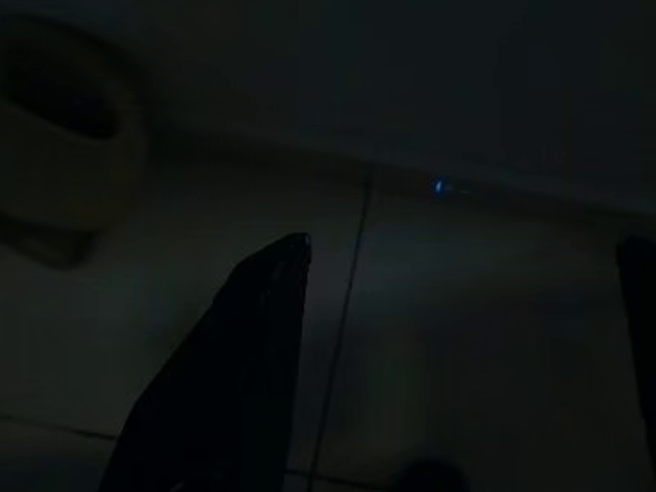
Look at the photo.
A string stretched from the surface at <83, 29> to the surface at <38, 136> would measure 7.4 cm.
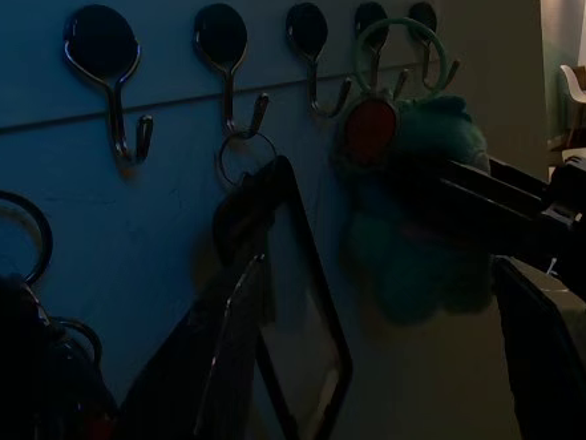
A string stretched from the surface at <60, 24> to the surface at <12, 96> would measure 2.3 cm.
